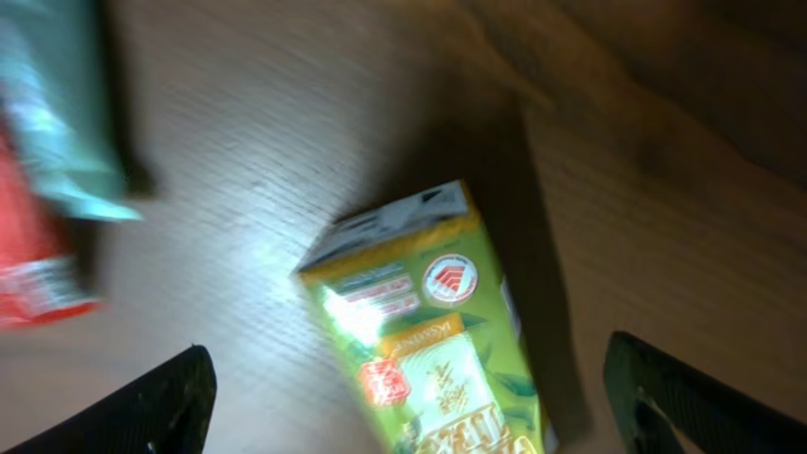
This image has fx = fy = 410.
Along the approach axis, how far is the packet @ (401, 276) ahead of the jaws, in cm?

The packet @ (401, 276) is 1.6 centimetres ahead.

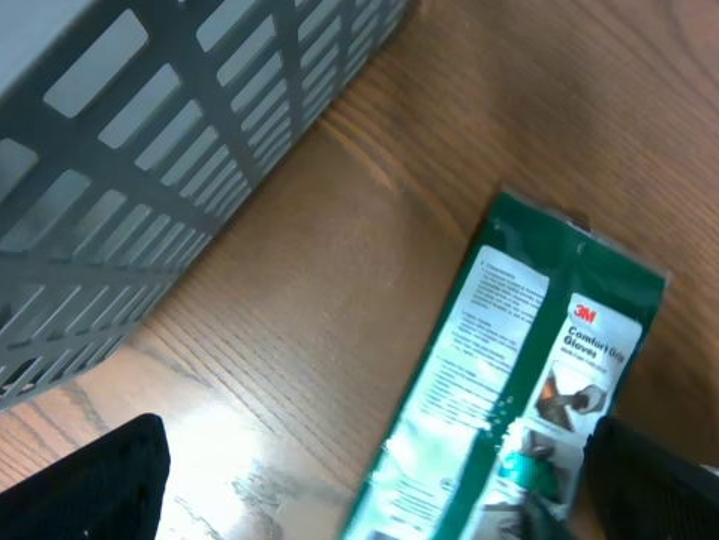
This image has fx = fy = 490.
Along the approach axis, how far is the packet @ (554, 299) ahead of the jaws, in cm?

The packet @ (554, 299) is 22.3 centimetres ahead.

